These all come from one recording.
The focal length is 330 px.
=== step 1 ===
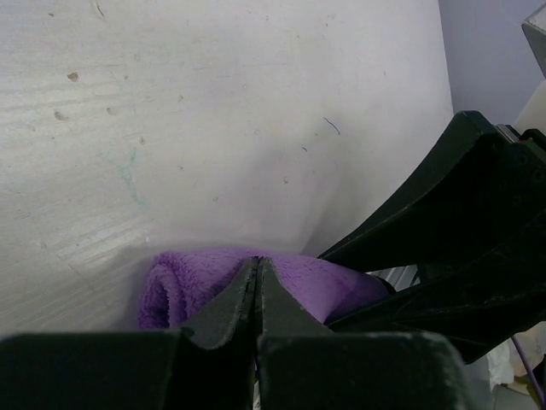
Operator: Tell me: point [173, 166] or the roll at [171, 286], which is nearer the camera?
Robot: roll at [171, 286]
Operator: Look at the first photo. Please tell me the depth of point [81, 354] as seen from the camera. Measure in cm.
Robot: 3.2
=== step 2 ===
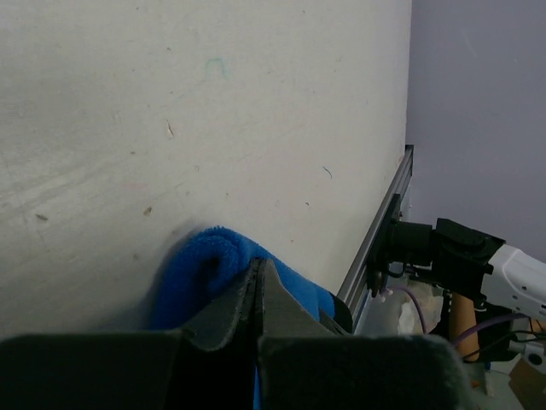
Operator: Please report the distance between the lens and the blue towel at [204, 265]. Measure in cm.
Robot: 12.8
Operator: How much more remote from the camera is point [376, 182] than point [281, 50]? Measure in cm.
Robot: 26.9
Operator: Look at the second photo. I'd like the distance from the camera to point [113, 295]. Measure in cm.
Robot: 10.3
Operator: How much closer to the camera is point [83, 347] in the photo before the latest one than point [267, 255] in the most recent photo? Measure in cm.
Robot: 12.6
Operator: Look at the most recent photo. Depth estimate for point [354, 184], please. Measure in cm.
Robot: 34.6
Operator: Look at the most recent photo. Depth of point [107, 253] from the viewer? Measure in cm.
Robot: 10.0
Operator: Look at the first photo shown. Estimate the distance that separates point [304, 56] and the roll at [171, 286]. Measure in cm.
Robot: 18.0
